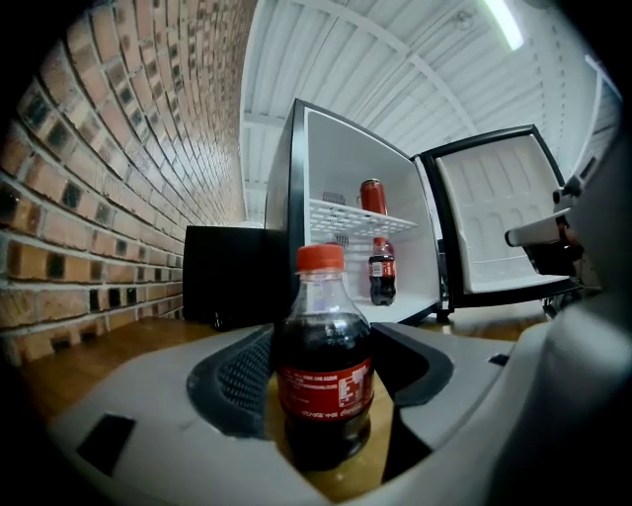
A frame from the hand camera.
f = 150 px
The camera depth at the small cola bottle @ <325, 377> is 7 cm.
Seen from the camera, the spot at <371, 199> lies at a depth of 35 cm.
The real-world distance between the small cola bottle @ <325, 377> and the spot at <197, 193> is approximately 97 cm.
The spot at <251, 138> appears at a camera distance of 164 cm.
